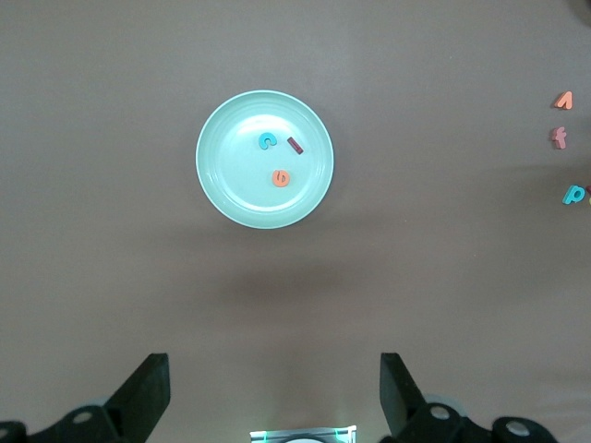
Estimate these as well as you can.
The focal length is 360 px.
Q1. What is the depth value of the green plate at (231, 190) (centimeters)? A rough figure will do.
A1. Approximately 54 centimeters.

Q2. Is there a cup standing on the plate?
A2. No, there's no cup.

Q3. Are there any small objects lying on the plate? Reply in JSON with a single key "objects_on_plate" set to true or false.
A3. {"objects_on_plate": true}

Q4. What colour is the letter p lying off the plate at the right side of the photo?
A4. Blue

